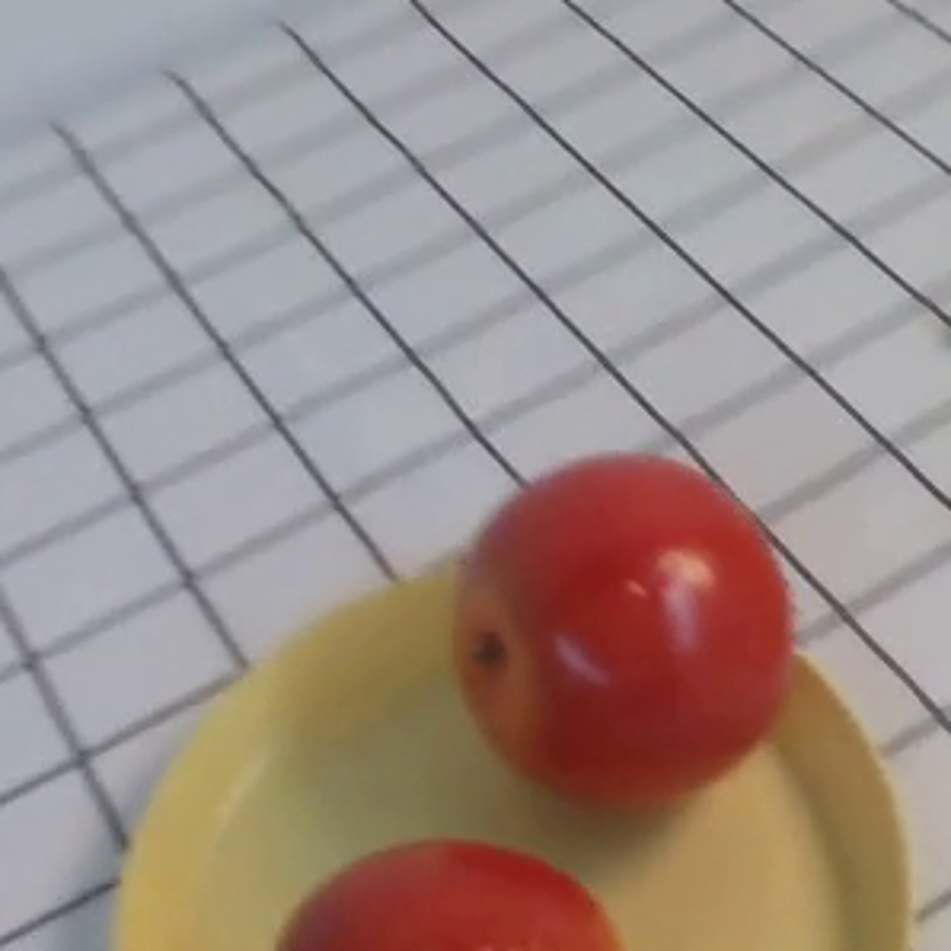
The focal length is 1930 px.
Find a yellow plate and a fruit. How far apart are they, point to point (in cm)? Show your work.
Yellow plate: pixel (339, 751), depth: about 50.2 cm
Fruit: pixel (623, 601), depth: about 44.3 cm
Gap across the image: about 8.8 cm
Depth gap = 50.2 - 44.3 = 5.9 cm
Straight-line distance = sqrt(gap across the image^2 + depth gap^2) = sqrt(8.8^2 + 5.9^2) = 10.6 cm
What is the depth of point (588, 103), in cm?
70.2
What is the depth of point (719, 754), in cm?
45.0
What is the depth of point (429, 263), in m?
0.65
